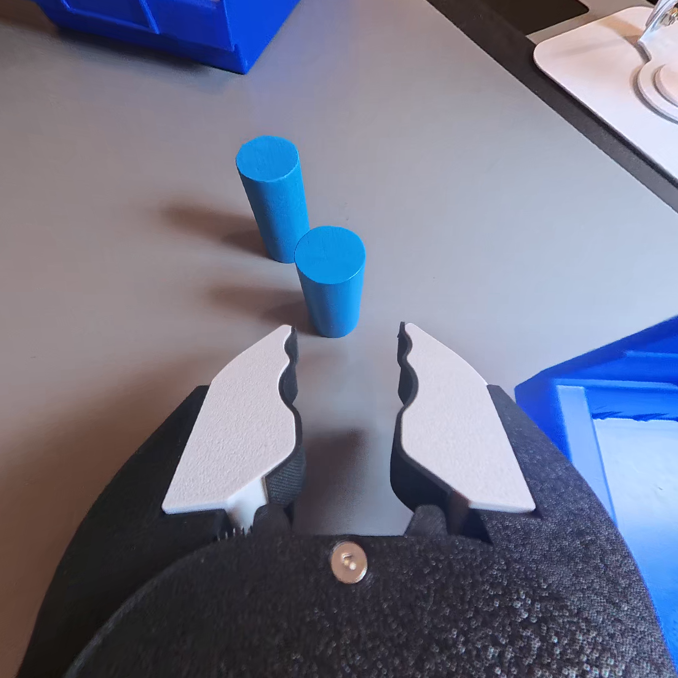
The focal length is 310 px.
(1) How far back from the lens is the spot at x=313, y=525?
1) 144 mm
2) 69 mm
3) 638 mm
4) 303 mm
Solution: 1
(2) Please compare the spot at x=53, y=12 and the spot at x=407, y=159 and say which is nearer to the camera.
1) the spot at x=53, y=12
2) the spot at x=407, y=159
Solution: 2
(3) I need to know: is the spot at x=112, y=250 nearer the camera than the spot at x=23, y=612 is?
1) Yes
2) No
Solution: 2
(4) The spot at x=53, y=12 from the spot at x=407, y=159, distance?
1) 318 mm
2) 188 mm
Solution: 1
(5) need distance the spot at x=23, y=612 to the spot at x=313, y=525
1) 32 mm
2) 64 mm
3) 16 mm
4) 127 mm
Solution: 4
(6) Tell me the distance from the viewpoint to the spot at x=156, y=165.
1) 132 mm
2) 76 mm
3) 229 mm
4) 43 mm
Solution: 3
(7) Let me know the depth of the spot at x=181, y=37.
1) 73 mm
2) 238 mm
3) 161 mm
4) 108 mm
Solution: 2
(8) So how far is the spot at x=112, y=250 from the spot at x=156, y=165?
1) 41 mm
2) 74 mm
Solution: 2
